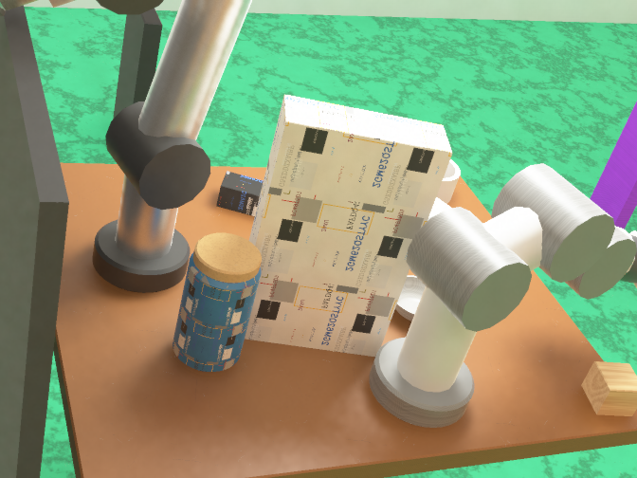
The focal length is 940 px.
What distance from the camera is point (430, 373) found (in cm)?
105.5

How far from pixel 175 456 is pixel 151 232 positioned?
287mm

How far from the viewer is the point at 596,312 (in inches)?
105.97

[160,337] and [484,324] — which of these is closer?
[484,324]

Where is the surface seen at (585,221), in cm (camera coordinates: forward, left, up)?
(98.4, -28.2, 1.9)

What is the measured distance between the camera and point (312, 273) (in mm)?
1069

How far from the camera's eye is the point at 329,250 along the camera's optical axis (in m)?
1.05

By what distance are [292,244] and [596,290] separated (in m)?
0.40

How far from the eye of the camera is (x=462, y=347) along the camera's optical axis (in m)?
1.04

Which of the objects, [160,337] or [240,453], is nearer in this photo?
[240,453]

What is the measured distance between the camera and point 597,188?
2827 mm

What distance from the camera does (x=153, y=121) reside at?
3.435 ft

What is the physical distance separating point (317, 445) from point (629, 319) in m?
1.92

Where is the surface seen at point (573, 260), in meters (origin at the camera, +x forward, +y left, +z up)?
(1.021, -0.279, -0.023)

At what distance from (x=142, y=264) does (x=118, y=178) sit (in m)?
0.24

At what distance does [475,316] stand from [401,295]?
10.92 inches

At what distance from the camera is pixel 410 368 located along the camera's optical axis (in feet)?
3.50

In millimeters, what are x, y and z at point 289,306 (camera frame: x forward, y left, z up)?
(1096, 34, -79)

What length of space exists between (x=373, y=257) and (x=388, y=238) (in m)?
0.03

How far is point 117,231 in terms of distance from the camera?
1.15 meters
